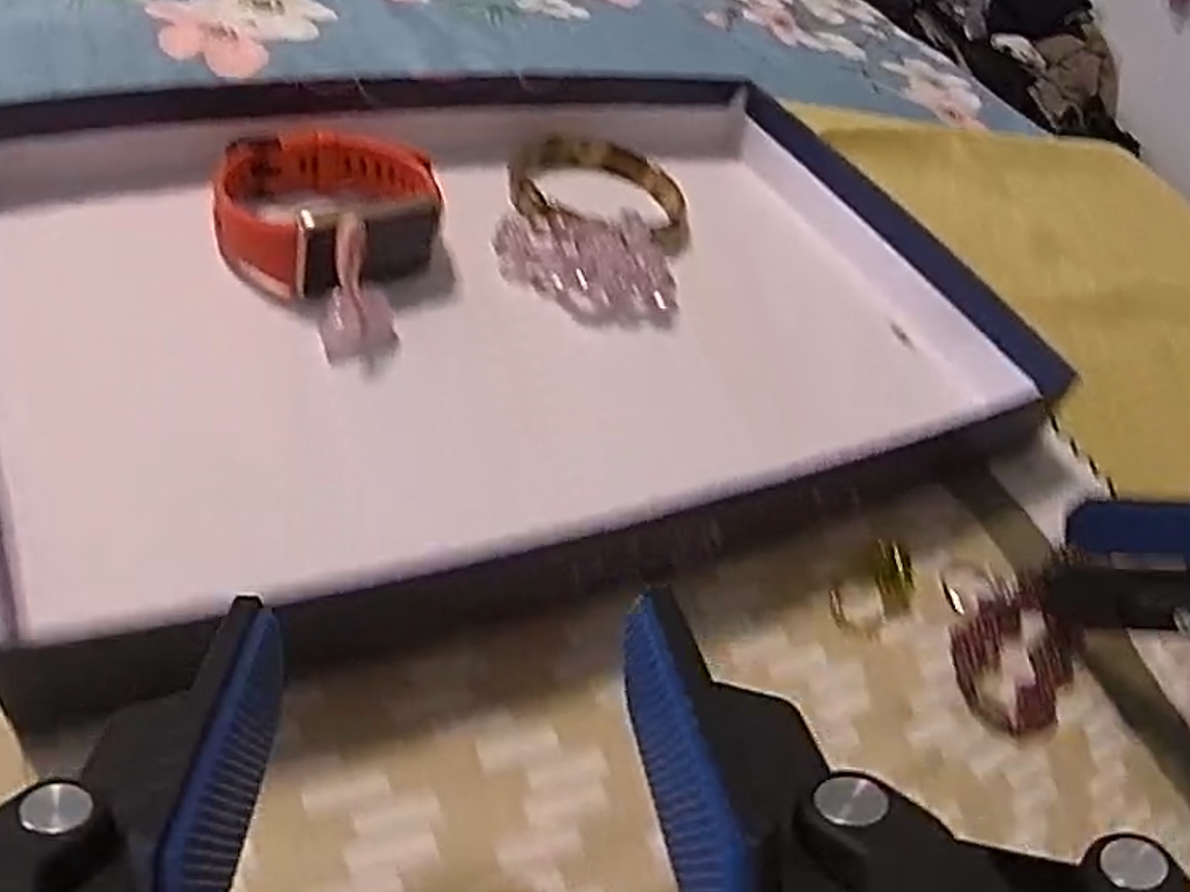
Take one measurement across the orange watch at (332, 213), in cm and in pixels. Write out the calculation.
Real size ≈ 6.3 cm
Edge pixels: (214, 224), (441, 203)
Size in pixels = √((441 - 214)² + (224 - 203)²) = 228 px
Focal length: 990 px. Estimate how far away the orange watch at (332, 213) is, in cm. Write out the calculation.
Distance = focal length · real size / size in pixels = 990 · 6.3 / 228 = 27.4 cm
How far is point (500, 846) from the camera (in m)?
0.16
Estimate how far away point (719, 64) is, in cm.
69.6
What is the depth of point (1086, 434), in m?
0.29
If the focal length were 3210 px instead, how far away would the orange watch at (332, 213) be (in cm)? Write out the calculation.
Distance = focal length · real size / size in pixels = 3210 · 6.3 / 228 = 88.7 cm
